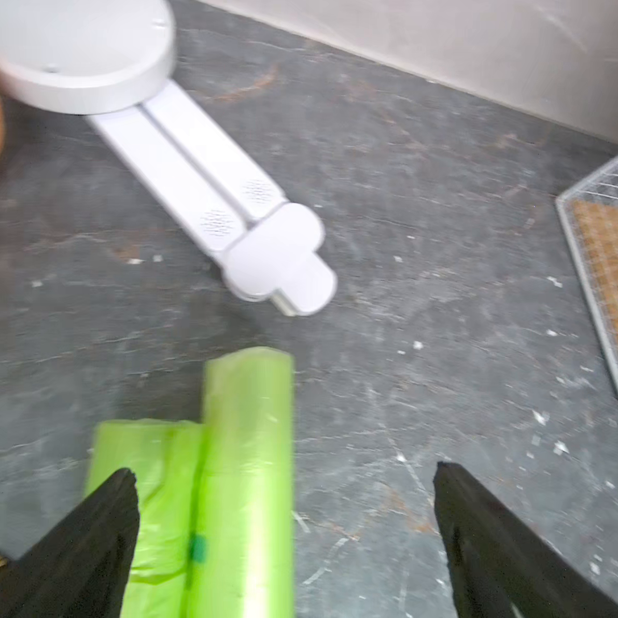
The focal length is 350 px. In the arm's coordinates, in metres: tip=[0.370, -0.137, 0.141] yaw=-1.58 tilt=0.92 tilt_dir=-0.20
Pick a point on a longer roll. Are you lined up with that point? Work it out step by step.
Longer roll: pixel (250, 454)
Spot straight below the gripper: (244, 479)
Gap right in the image ≈ 0.002 m
Gap up in the image ≈ 0.010 m
Image right, in the arm's axes = (cos(yaw), sin(yaw)) = (cos(-1.58), sin(-1.58)) = (-0.009, -1.000)
Image up, in the arm's axes = (-sin(yaw), cos(yaw)) = (1.000, -0.009)
Move = gap right · image right + gap up · image up = 0.002 · (-0.009, -1.000) + 0.010 · (1.000, -0.009) = (0.010, -0.002) m
New position = tip + move = (0.370, -0.137) + (0.010, -0.002) = (0.380, -0.139) m
Length of the move = √(0.010² + (-0.002)²) = 0.010 m
Lined up (within 0.02 m)? 0.010 < 0.02, so yes
